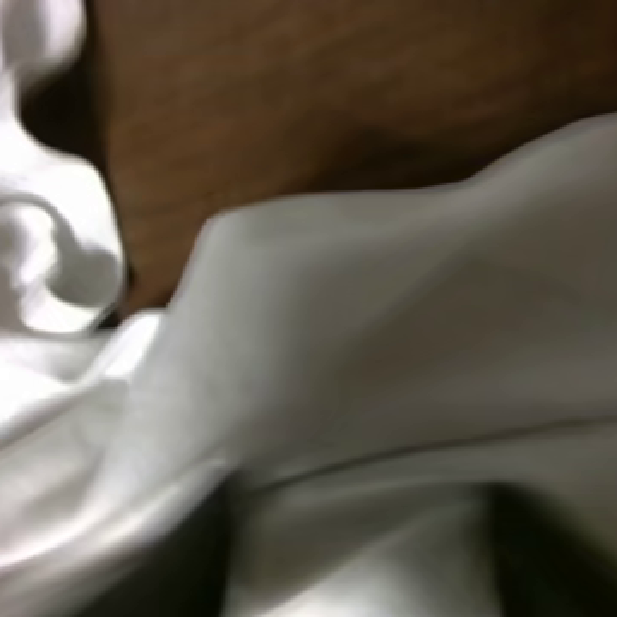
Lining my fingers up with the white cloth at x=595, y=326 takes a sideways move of 41 millimeters right.
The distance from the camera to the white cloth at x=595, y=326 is 96 millimeters.
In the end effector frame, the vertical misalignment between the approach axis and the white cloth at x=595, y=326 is 28 millimeters up.
